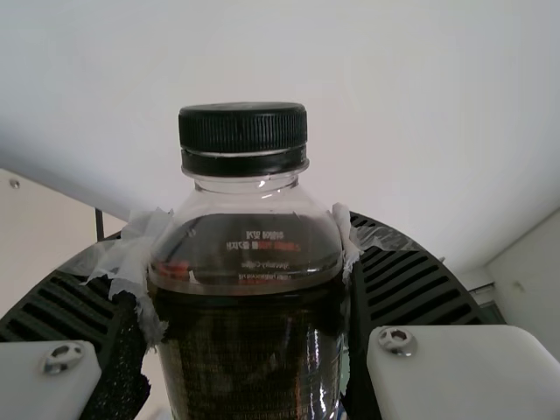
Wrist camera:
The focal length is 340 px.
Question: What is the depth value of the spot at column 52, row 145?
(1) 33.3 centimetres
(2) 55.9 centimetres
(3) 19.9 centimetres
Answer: 2

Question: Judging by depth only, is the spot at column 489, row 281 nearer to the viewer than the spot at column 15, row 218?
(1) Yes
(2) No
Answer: 2

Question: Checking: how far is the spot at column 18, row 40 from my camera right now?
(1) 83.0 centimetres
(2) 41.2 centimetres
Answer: 2

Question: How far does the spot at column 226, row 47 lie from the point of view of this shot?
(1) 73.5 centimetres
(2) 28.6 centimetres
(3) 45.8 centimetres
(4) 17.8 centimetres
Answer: 3

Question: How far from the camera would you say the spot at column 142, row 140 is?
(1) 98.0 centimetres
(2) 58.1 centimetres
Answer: 2

